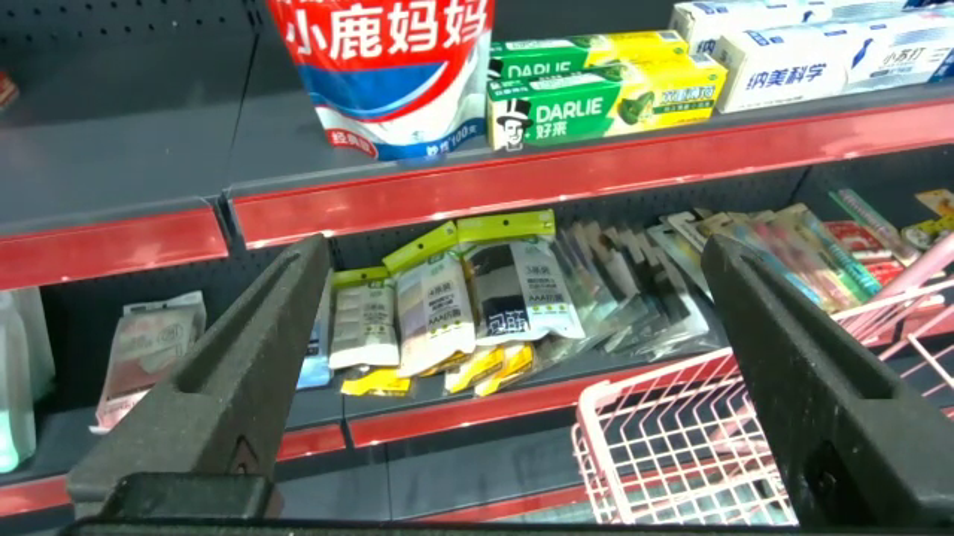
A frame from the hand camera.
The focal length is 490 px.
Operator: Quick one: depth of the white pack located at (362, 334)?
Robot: 26.7 inches, roughly.
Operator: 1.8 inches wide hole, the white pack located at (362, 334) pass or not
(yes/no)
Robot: No
